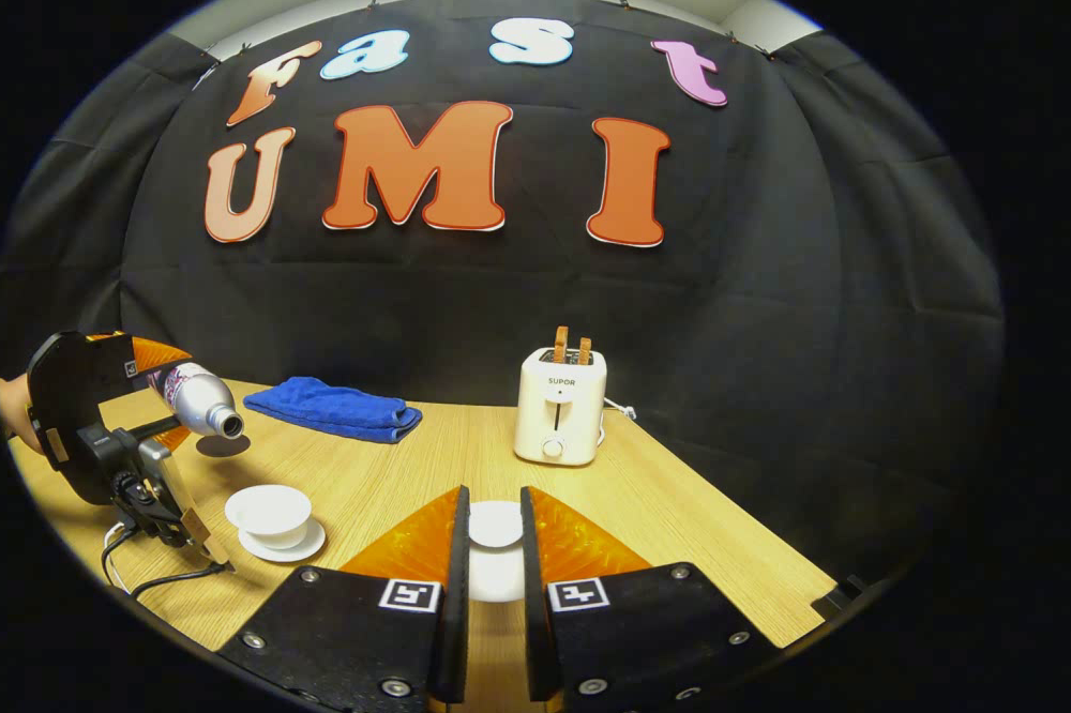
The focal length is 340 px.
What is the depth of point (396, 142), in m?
0.565
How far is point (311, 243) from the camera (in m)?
0.633
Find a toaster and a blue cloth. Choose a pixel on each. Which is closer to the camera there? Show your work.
Toaster: at (560, 397), depth ≈ 43.8 cm
Blue cloth: at (313, 405), depth ≈ 59.9 cm
Depths: 43.8 < 59.9
Closer to the camera: toaster
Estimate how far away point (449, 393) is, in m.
0.710
